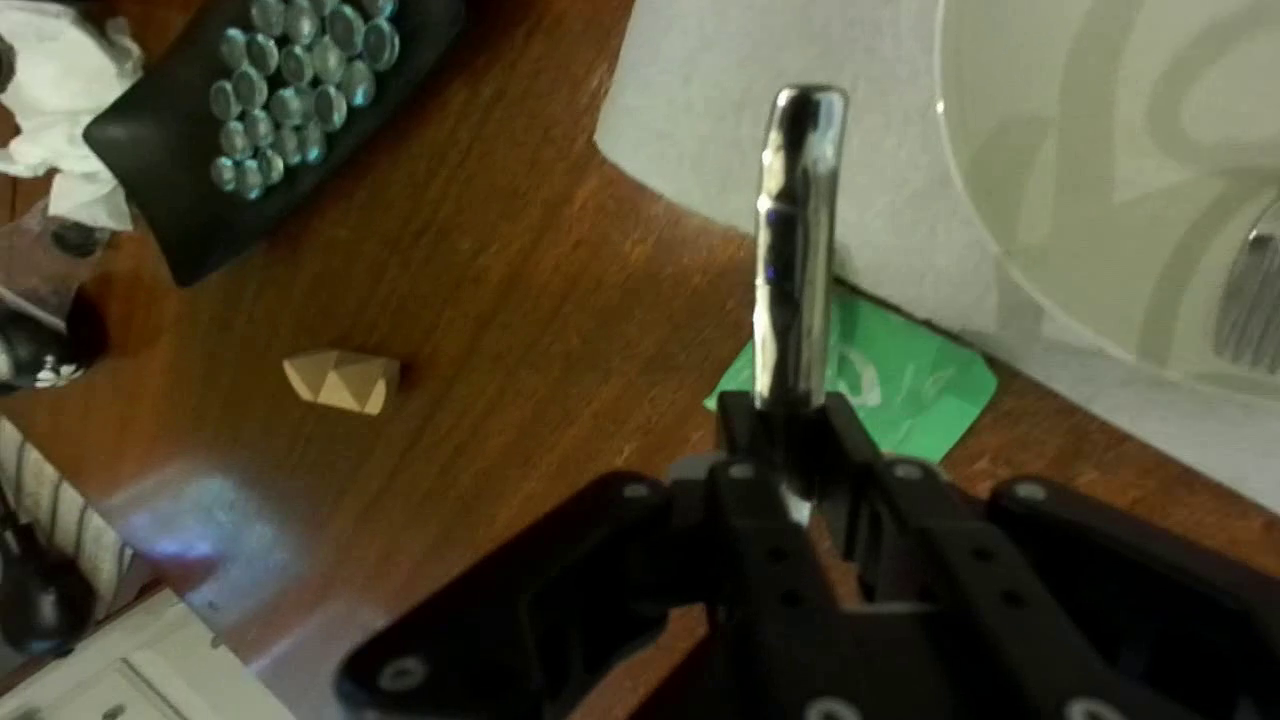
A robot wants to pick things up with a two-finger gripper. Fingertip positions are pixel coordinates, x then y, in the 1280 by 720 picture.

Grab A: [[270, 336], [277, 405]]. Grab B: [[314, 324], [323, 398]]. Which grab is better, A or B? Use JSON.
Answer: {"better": "B", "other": "misses"}

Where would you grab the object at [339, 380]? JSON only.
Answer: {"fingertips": [[293, 345], [409, 393]]}

